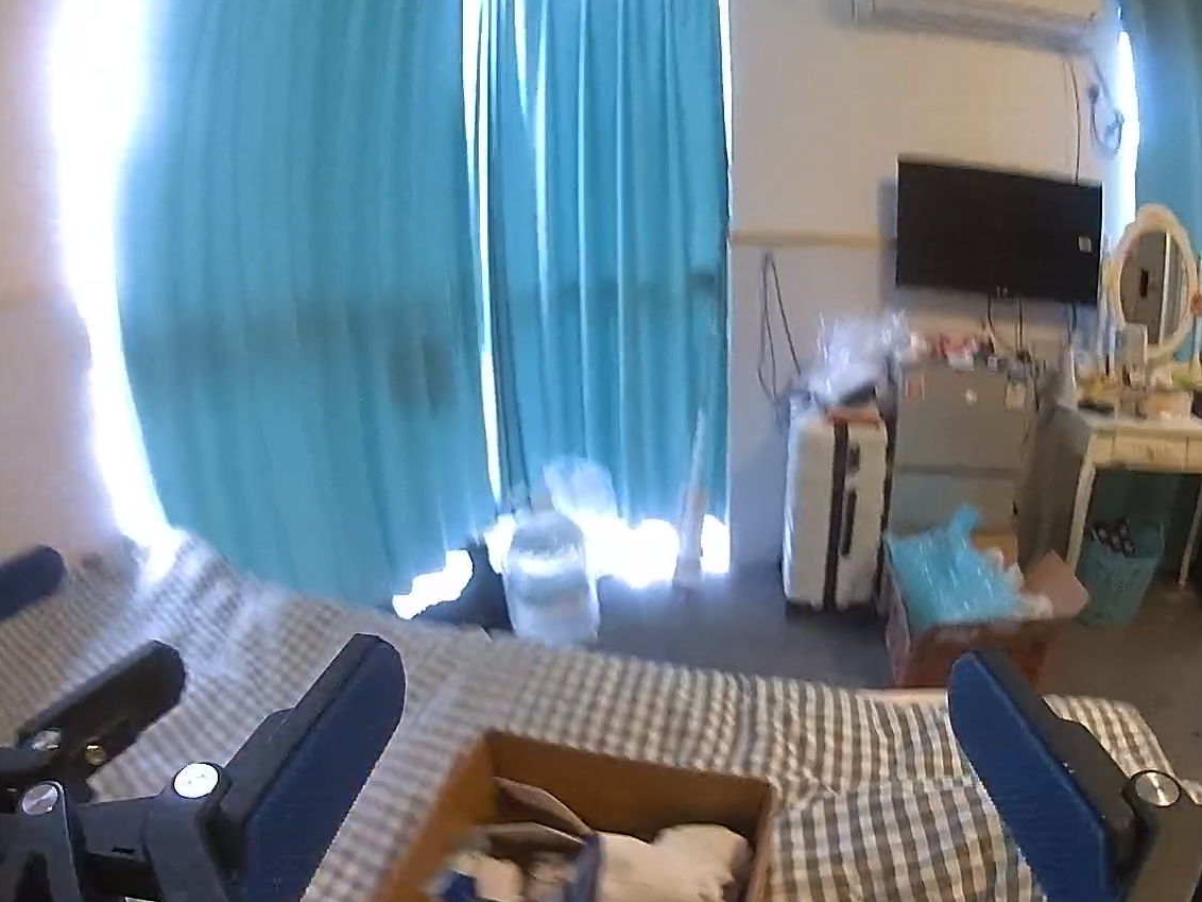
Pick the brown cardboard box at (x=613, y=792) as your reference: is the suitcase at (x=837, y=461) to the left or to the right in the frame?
right
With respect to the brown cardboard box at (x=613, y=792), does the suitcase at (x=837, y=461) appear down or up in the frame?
up
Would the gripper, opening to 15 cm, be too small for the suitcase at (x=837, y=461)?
yes
